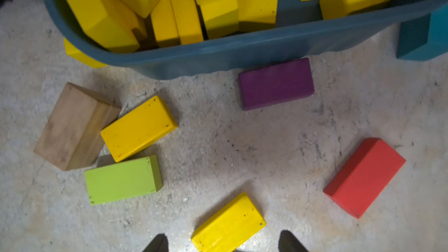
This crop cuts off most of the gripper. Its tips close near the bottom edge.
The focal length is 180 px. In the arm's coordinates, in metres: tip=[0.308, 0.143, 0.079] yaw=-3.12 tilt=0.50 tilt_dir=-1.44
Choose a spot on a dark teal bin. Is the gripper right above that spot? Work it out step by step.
Dark teal bin: pixel (259, 54)
Spot straight below the gripper: (226, 214)
Gap right in the picture ~ 0.023 m
Gap up in the picture ~ 0.114 m
Picture right, in the arm's axes = (cos(yaw), sin(yaw)) = (cos(-3.12), sin(-3.12)) = (-1.000, -0.022)
Picture up, in the arm's axes = (-sin(yaw), cos(yaw)) = (0.022, -1.000)
Move = gap right * picture right + gap up * picture up = 0.023 * (-1.000, -0.022) + 0.114 * (0.022, -1.000) = (-0.020, -0.115) m
Target = tip + move = (0.308, 0.143) + (-0.020, -0.115) = (0.288, 0.028) m
Distance to move = sqrt((-0.020)**2 + (-0.115)**2) = 0.117 m
Lined up (within 0.02 m)? 0.117 >= 0.02, so no
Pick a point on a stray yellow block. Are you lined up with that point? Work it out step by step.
Stray yellow block: pixel (238, 221)
Spot straight below the gripper: (226, 214)
Gap right in the picture ~ 0.010 m
Gap up in the picture ~ -0.005 m
Picture right, in the arm's axes = (cos(yaw), sin(yaw)) = (cos(-3.12), sin(-3.12)) = (-1.000, -0.022)
Picture up, in the arm's axes = (-sin(yaw), cos(yaw)) = (0.022, -1.000)
Move = gap right * picture right + gap up * picture up = 0.010 * (-1.000, -0.022) + (-0.005) * (0.022, -1.000) = (-0.010, 0.005) m
Target = tip + move = (0.308, 0.143) + (-0.010, 0.005) = (0.298, 0.148) m
Distance to move = sqrt((-0.010)**2 + 0.005**2) = 0.011 m
Lined up (within 0.02 m)? 0.011 < 0.02, so yes
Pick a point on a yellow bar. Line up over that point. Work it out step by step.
Yellow bar: pixel (189, 13)
Spot straight below the gripper: (226, 214)
Gap right in the picture ~ -0.024 m
Gap up in the picture ~ 0.134 m
Picture right, in the arm's axes = (cos(yaw), sin(yaw)) = (cos(-3.12), sin(-3.12)) = (-1.000, -0.022)
Picture up, in the arm's axes = (-sin(yaw), cos(yaw)) = (0.022, -1.000)
Move = gap right * picture right + gap up * picture up = -0.024 * (-1.000, -0.022) + 0.134 * (0.022, -1.000) = (0.027, -0.133) m
Target = tip + move = (0.308, 0.143) + (0.027, -0.133) = (0.335, 0.010) m
Distance to move = sqrt(0.027**2 + (-0.133)**2) = 0.136 m
Lined up to begin with (within 0.02 m)? 0.136 >= 0.02, so no
